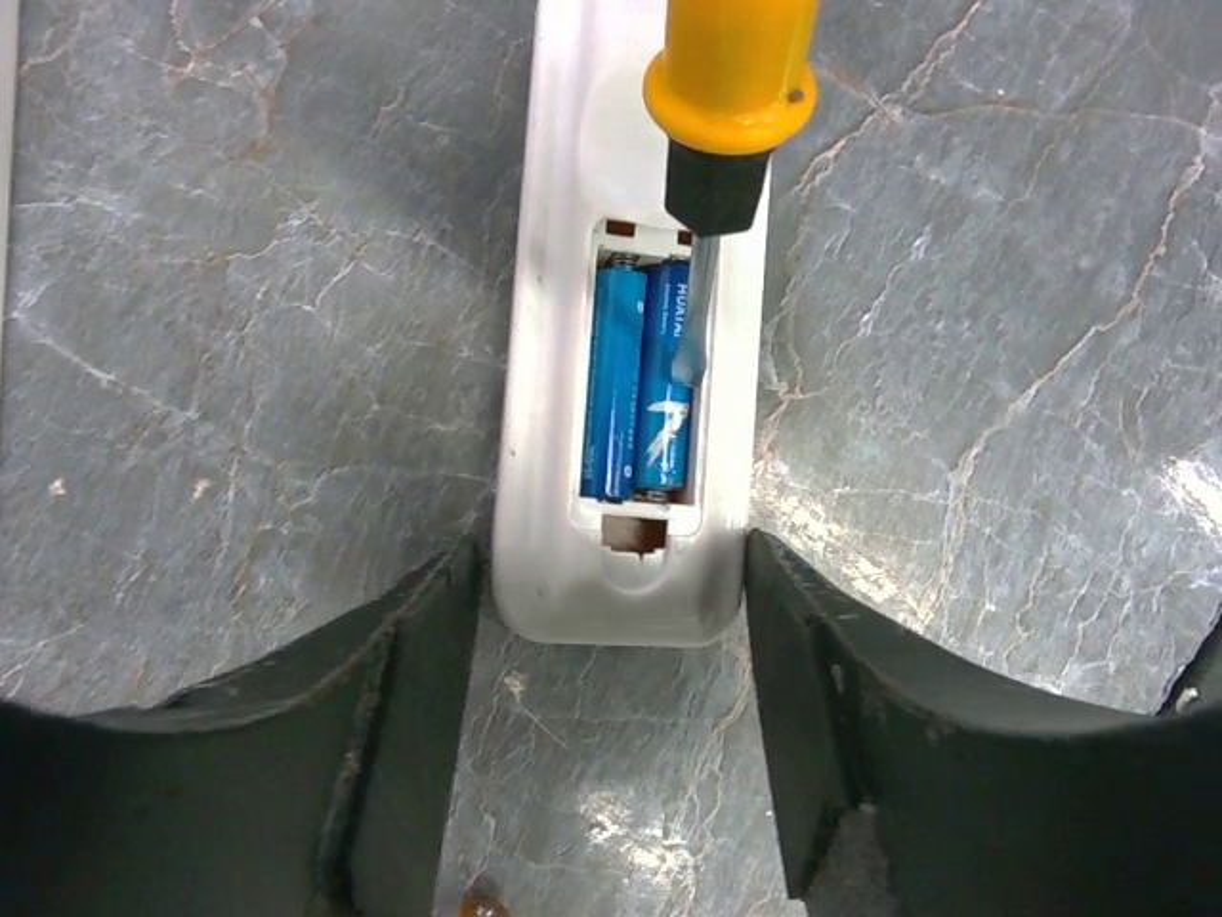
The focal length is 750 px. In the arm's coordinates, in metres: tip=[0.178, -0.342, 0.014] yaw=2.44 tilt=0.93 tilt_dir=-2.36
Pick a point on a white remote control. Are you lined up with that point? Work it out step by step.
White remote control: at (613, 597)
Going straight down, the gripper lands at: (610, 558)
Gap right in the picture ~ -0.001 m
Gap up in the picture ~ -0.006 m
Picture right, in the arm's axes = (cos(yaw), sin(yaw)) = (cos(2.44), sin(2.44)) = (-0.764, 0.645)
Picture up, in the arm's axes = (-sin(yaw), cos(yaw)) = (-0.645, -0.764)
Move = gap right * picture right + gap up * picture up = -0.001 * (-0.764, 0.645) + (-0.006) * (-0.645, -0.764) = (0.005, 0.004) m
Target = tip + move = (0.178, -0.342) + (0.005, 0.004) = (0.183, -0.338) m
Distance to move = sqrt(0.005**2 + 0.004**2) = 0.006 m
Lined up (within 0.02 m)? 0.006 < 0.02, so yes
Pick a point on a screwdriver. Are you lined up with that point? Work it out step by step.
Screwdriver: at (732, 86)
Going straight down, the gripper lands at: (610, 558)
Gap right in the picture ~ 0.004 m
Gap up in the picture ~ 0.054 m
Picture right, in the arm's axes = (cos(yaw), sin(yaw)) = (cos(2.44), sin(2.44)) = (-0.764, 0.645)
Picture up, in the arm's axes = (-sin(yaw), cos(yaw)) = (-0.645, -0.764)
Move = gap right * picture right + gap up * picture up = 0.004 * (-0.764, 0.645) + 0.054 * (-0.645, -0.764) = (-0.038, -0.039) m
Target = tip + move = (0.178, -0.342) + (-0.038, -0.039) = (0.140, -0.381) m
Distance to move = sqrt((-0.038)**2 + (-0.039)**2) = 0.054 m
Lined up (within 0.02 m)? 0.054 >= 0.02, so no
